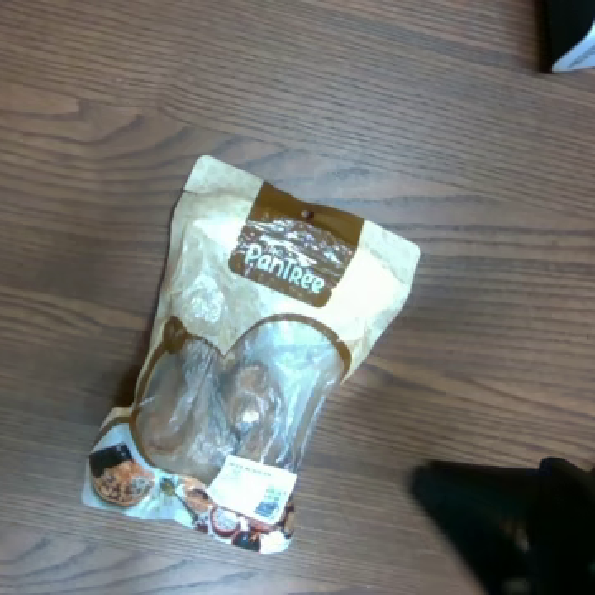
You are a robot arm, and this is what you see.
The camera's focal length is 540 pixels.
Q: What's the distance from my viewpoint to the white label at column 252, row 488 (mm)?
A: 326 mm
Q: How far is the brown snack pouch at column 288, row 273 from the end of the gripper fingers (mm)?
A: 250 mm
Q: how much to nudge the hand left or right for the white label at column 252, row 488
I need it in mm.
A: right: 9 mm
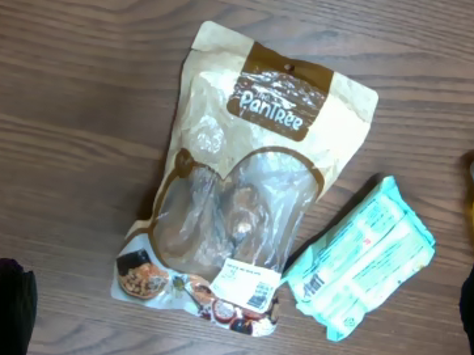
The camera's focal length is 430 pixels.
Q: What's the distance from my viewpoint to the teal packet at column 352, row 269 (mm)?
A: 343 mm
Q: How far is the brown snack pouch at column 274, row 114 from the end of the gripper fingers (mm)?
A: 245 mm
Q: how much to nudge the hand left or right for the teal packet at column 352, row 269
I need it in mm.
A: right: 97 mm
